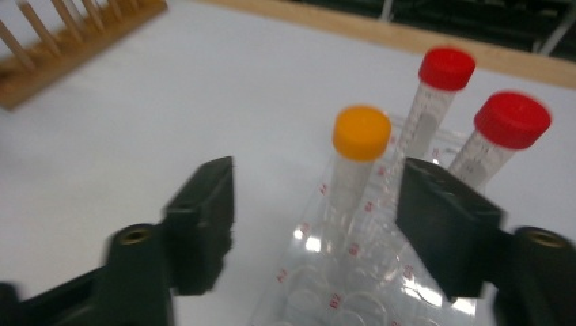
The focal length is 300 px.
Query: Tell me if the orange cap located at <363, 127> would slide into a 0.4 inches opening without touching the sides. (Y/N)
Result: N
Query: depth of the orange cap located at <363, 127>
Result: Approximately 10.9 centimeters.
